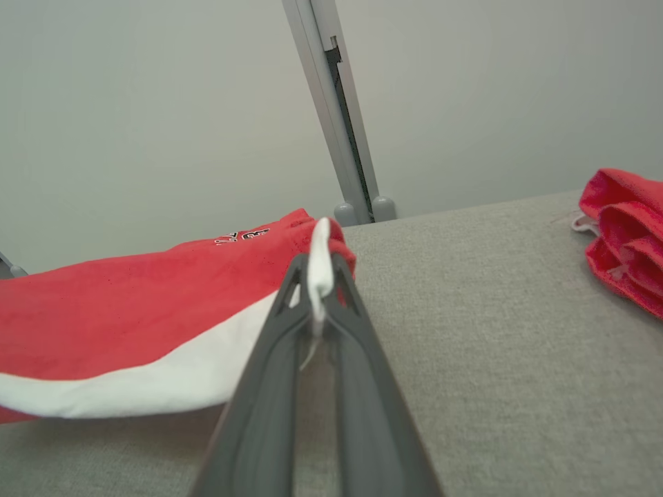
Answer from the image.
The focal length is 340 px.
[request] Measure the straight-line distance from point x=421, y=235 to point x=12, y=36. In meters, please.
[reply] 0.752 m.
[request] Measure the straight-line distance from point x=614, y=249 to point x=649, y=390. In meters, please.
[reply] 0.077 m.
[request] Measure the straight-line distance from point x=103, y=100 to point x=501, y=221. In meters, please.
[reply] 0.664 m.
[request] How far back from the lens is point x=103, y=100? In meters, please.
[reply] 0.575 m.
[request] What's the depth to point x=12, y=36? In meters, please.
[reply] 0.528 m.
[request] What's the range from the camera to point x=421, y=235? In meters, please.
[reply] 0.285 m.
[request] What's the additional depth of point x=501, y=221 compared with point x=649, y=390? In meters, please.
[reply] 0.133 m.
